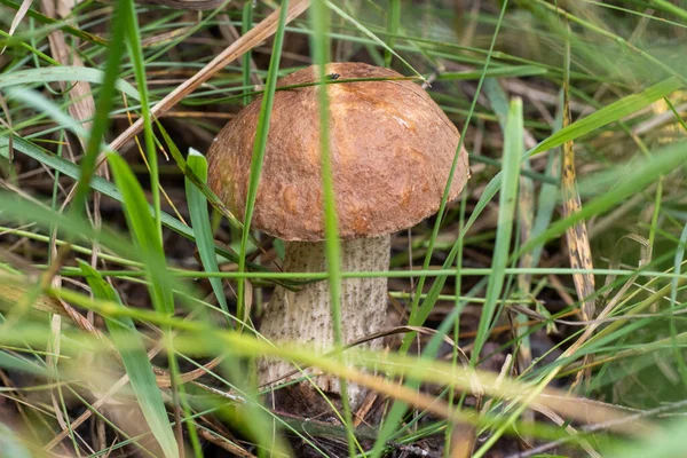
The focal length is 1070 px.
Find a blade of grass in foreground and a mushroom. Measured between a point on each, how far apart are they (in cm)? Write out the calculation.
Blade of grass in foreground: at (545, 144), depth ≈ 31.4 cm
Mushroom: at (365, 190), depth ≈ 33.8 cm
Difference in the image plane ≈ 5.4 cm
Depth difference = 33.8 − 31.4 = 2.4 cm
Total distance = √(difference in the image plane² + depth difference²) = √(5.4² + 2.4²) = 5.9 cm
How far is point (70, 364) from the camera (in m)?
0.35
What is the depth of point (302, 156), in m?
0.34
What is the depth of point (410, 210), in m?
0.34
